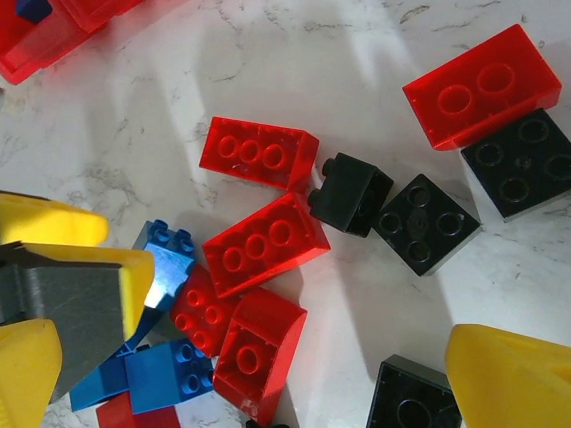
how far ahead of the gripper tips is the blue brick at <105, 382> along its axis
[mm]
83
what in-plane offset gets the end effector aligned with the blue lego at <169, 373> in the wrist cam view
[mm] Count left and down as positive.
(+45, +105)
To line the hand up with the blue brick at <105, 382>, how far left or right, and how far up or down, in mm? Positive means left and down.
(+82, +116)
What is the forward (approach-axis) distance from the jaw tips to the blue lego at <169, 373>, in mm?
80
